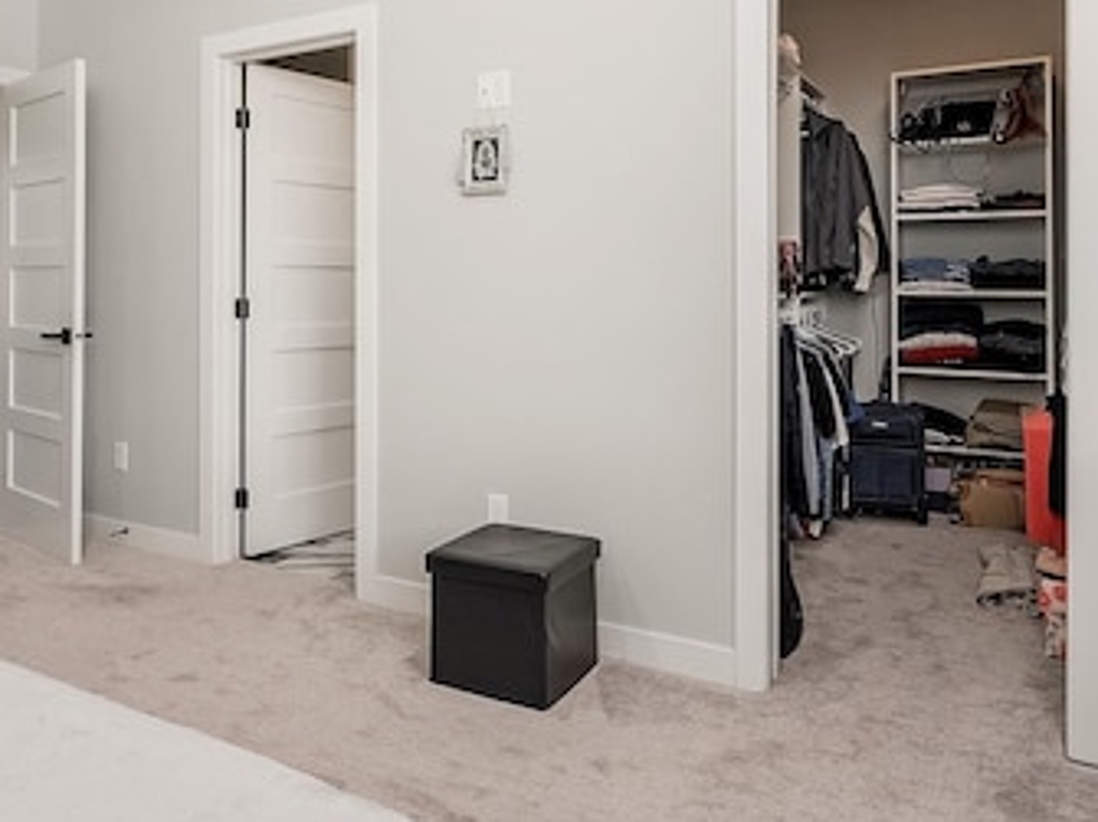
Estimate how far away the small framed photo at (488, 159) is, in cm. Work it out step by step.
Opposite edges: (484, 125), (484, 195)
Actual span ≈ 22.5 cm
Span in the image = 195 − 125 = 70 px
Focal length ≈ 950 px
Depth = focal length × actual span ÷ span in the image = 950 × 22.5 ÷ 70 = 305.4 cm
